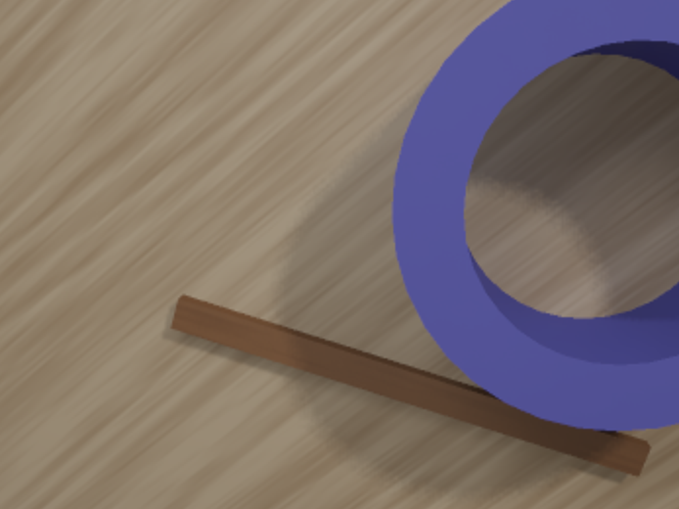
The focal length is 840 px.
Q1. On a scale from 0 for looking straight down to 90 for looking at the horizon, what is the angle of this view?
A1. 11°

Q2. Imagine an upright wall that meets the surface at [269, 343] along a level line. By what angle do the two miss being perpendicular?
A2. 0°

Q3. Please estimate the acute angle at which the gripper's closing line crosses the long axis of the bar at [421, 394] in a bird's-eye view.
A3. 17°

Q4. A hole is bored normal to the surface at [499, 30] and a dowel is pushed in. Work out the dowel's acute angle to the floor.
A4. 90°

